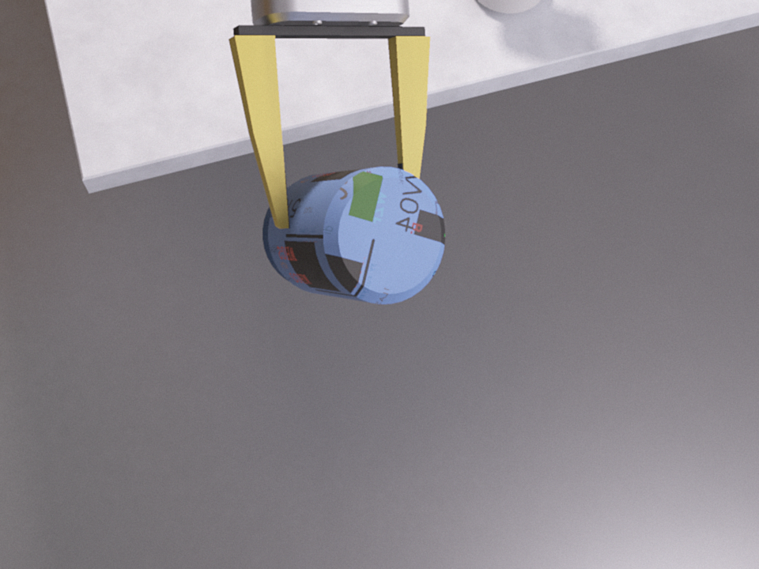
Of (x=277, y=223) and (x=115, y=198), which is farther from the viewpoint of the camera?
(x=115, y=198)

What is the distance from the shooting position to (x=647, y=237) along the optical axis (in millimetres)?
1965

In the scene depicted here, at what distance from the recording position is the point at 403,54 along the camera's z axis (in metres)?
0.571

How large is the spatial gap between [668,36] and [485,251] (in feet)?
2.991

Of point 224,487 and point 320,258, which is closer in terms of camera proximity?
point 320,258

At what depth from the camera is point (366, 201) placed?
1.678 feet

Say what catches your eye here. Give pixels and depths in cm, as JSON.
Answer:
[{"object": "jar", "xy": [358, 235], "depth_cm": 51.1}]

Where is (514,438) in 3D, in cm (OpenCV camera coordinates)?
(24.8, 28.5, 179.1)

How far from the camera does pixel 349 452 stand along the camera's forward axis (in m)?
1.777

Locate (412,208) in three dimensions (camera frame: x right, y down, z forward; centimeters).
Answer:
(1.8, -4.1, 52.4)

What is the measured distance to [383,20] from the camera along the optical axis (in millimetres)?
549

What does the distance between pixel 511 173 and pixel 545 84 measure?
0.239 meters

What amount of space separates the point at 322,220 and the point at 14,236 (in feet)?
5.246

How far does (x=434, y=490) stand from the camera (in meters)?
1.751

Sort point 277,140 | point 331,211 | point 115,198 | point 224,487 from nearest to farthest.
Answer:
point 331,211
point 277,140
point 224,487
point 115,198

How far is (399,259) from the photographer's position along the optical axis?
52.2 centimetres

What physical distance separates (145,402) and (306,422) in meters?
0.302

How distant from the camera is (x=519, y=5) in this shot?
1053 millimetres
